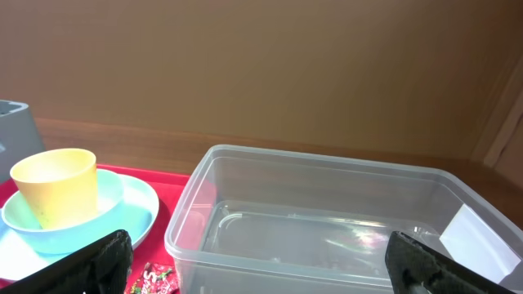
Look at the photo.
Q1. Splitting the image down the middle, would the right piece hold more or less of the plate seen at <24, 261> than the left piece?
A1. less

Q2. If an object sitting exactly at the photo's centre swapped places with the small red printed snack wrapper seen at <157, 282>, which way would the small red printed snack wrapper seen at <157, 282> move, right or left?
A2. right

